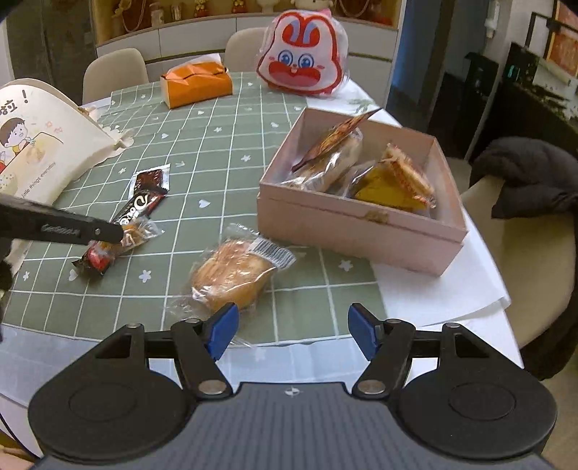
* **camera depth of the spot at (456, 118):** 177 cm
* **lens-to-spot at (117, 221) distance:** 27 cm
* **the spot at (407, 123) depth from viewpoint:** 237 cm
* **the spot at (349, 102) depth (from camera):** 54 cm
* **the spot at (96, 86) depth from viewpoint:** 93 cm
* **the spot at (256, 82) depth:** 62 cm
* **line length the spot at (117, 221) to the spot at (456, 118):** 240 cm
